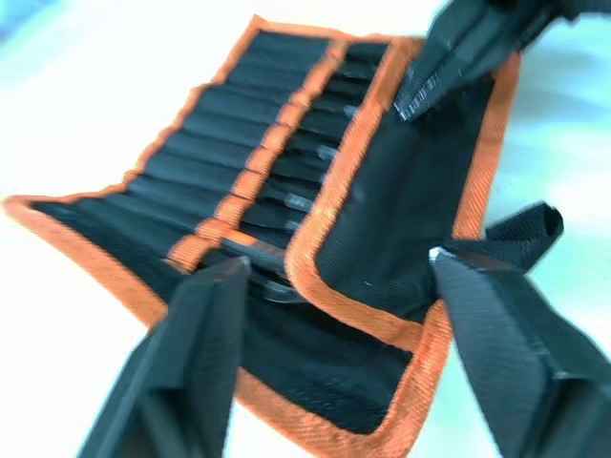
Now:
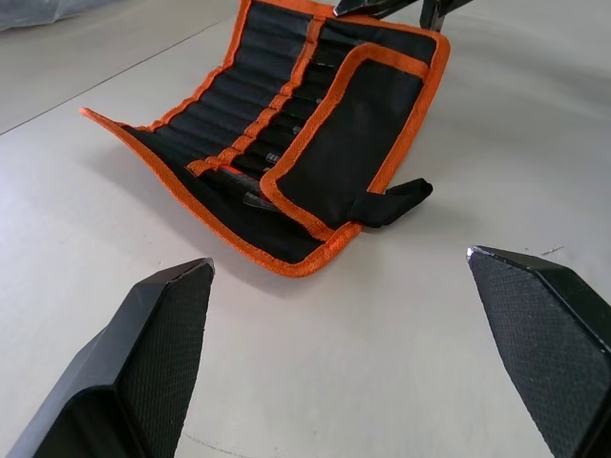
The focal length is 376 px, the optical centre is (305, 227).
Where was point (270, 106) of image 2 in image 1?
[278, 121]
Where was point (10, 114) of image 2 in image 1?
out of view
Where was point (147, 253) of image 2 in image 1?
hidden
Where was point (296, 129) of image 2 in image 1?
[323, 150]
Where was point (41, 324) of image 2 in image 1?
out of view
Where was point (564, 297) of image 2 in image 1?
on the gripper
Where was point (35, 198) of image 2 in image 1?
out of view
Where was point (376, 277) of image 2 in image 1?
hidden
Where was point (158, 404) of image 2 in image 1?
on the gripper
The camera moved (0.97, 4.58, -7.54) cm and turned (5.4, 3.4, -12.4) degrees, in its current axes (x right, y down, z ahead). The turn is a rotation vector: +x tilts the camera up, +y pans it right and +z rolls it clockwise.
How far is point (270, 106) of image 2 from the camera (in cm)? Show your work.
In image 1: (278, 121)
Lens distortion: small
With the camera's turn undone = (278, 121) rotated by (-5.4, -3.4, 12.4) degrees = (276, 152)
Parallax in y = 152 − 106 = 46 px
Pixels from centre = 152 − 227 = -75 px
Depth = (focal length × move down − pixels from centre × move ahead) / parallax = (376 × 4.58 − (-75) × (-7.54)) / 46 = (1722.08 − 565.5) / 46 = 1156.58 / 46 = 25.1 cm
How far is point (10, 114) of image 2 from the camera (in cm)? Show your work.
In image 1: out of view, so can't triangulate
Depth ≈ 24.1 cm
